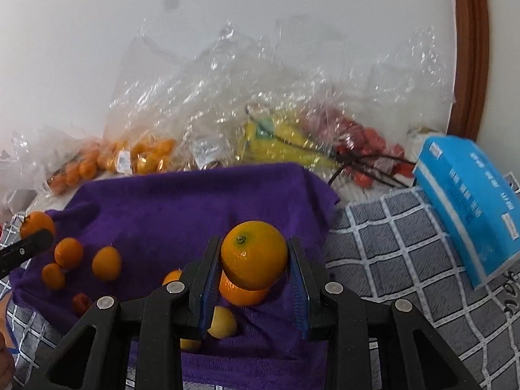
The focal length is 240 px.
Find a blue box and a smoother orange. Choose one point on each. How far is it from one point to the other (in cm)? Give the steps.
Blue box: pixel (452, 186), depth ≈ 16.3 cm
Smoother orange: pixel (253, 251), depth ≈ 9.5 cm
Gap across the image ≈ 18.8 cm
Depth gap = 16.3 - 9.5 = 6.8 cm
Straight-line distance = √(gap across the image² + depth gap²) = √(18.8² + 6.8²) = 20.0 cm
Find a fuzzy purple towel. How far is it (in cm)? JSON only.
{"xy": [159, 220], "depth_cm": 26.4}
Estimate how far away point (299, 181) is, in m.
0.233
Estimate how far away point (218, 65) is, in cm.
31.0
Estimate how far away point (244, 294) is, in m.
0.154
